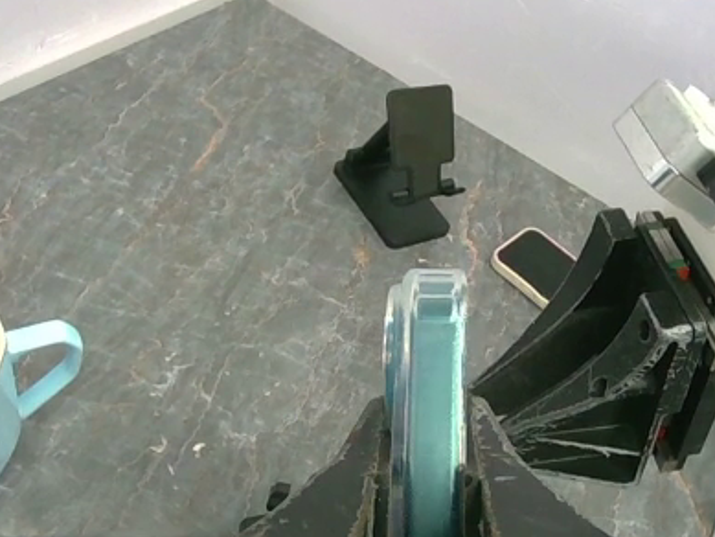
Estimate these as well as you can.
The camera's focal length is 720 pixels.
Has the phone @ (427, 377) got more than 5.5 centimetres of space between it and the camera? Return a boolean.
true
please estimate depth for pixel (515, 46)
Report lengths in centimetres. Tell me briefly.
79.6 centimetres.
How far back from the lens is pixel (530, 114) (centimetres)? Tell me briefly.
Approximately 82.6 centimetres.
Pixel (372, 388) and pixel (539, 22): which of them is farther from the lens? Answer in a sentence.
Pixel (539, 22), it's more distant.
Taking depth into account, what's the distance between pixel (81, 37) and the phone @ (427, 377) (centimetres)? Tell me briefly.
Looks like 75.0 centimetres.
